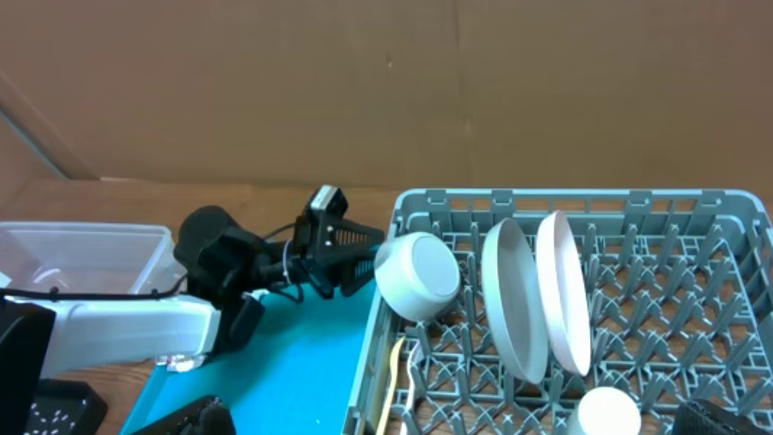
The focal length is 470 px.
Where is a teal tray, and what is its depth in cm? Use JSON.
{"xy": [279, 382], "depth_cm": 61.9}
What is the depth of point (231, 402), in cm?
60.8
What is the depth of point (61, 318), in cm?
35.4
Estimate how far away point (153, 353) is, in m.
0.45
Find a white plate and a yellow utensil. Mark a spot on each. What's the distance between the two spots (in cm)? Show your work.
White plate: pixel (521, 319), depth ≈ 53.5 cm
Yellow utensil: pixel (395, 351), depth ≈ 58.5 cm
Difference in the image plane ≈ 15.6 cm
Depth difference = 58.5 - 53.5 = 5.0 cm
Straight-line distance = sqrt(difference in the image plane^2 + depth difference^2) = sqrt(15.6^2 + 5.0^2) = 16.4 cm
